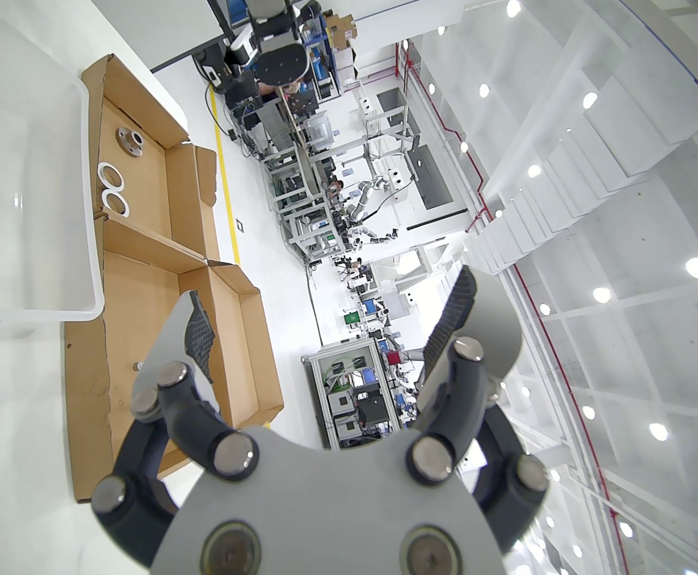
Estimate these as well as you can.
### From where this photo was taken, how far away is the surface at (279,301)?
2.92 m

### i need the depth for the surface at (301,146)
3.92 m

### What is the direct line distance between the surface at (526,416) and the round steel flange seen at (131,139)?
7.96 m

### Depth ordering question: the surface at (526,416) in front of the round steel flange seen at (131,139) relative to the camera? Yes or no?
no

### What's farther from the viewpoint: the surface at (192,184) or the surface at (319,354)?
the surface at (319,354)

### Based on this photo, what's the distance between the surface at (192,184) and the surface at (301,146)?
3.80 m

